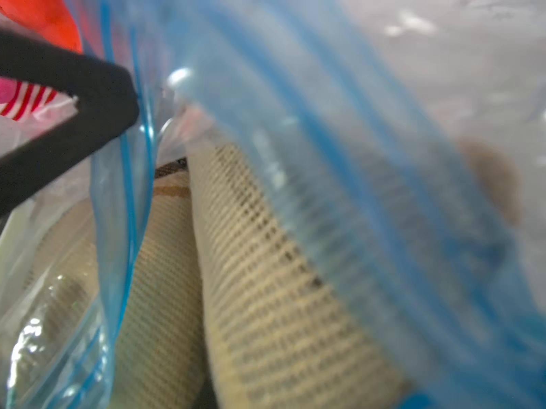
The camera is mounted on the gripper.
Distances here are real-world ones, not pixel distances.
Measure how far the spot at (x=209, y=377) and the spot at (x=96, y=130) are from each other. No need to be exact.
4 inches
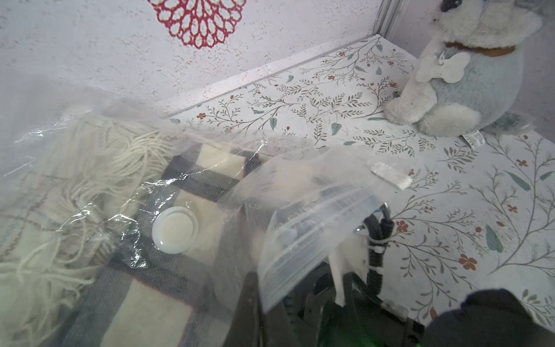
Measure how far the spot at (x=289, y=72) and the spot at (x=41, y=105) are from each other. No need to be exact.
19 inches
